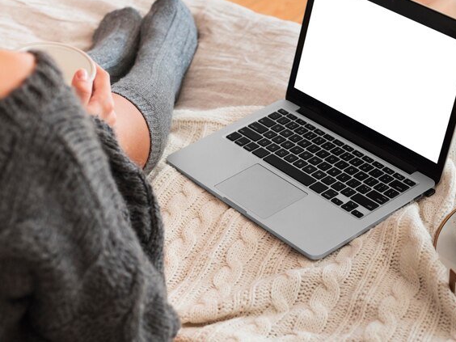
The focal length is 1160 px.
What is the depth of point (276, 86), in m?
1.852
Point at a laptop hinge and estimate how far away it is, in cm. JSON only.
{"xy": [358, 141], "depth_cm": 165.1}
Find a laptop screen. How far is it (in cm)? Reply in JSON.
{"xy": [382, 69], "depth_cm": 162.2}
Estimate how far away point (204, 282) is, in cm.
149.1
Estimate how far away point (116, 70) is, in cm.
194.8
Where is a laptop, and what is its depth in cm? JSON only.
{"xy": [344, 118], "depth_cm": 166.9}
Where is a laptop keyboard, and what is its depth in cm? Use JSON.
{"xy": [322, 162], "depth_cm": 162.7}
